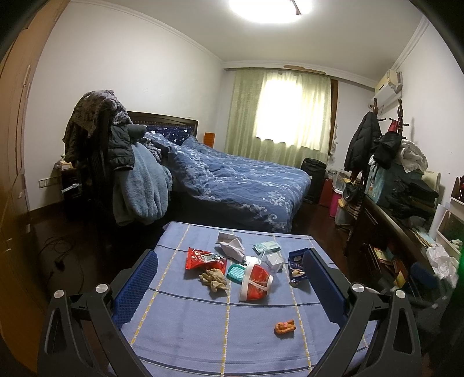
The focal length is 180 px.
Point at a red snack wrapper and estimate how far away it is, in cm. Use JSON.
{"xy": [197, 258], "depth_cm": 43.2}
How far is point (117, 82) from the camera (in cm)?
148.1
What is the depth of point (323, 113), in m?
2.654
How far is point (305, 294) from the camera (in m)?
0.375
